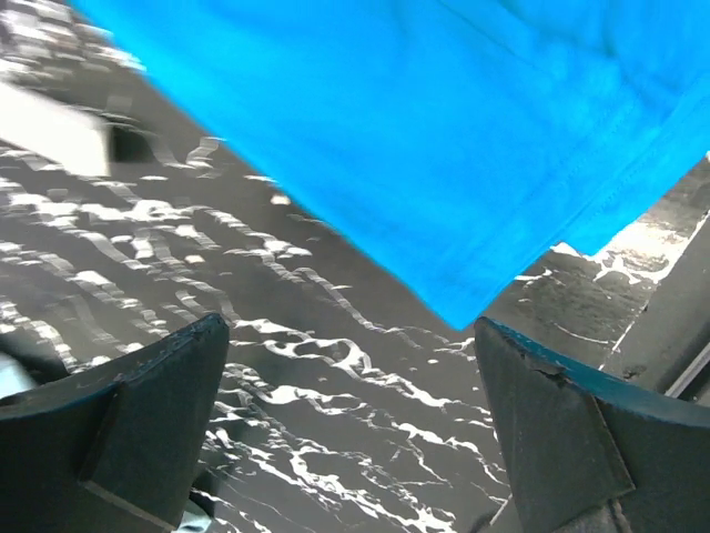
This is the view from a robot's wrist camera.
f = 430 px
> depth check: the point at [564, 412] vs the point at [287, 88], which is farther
point at [287, 88]
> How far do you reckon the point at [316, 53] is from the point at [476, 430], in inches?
9.3
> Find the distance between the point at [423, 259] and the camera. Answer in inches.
9.0
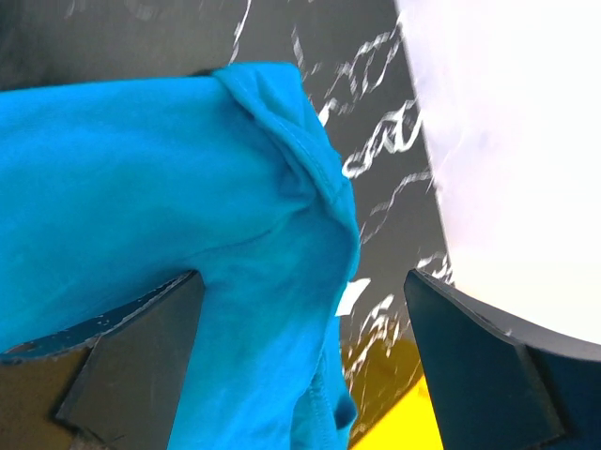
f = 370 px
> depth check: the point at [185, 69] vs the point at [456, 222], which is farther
point at [456, 222]
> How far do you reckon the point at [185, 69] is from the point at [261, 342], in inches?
4.4
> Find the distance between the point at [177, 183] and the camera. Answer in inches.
4.9
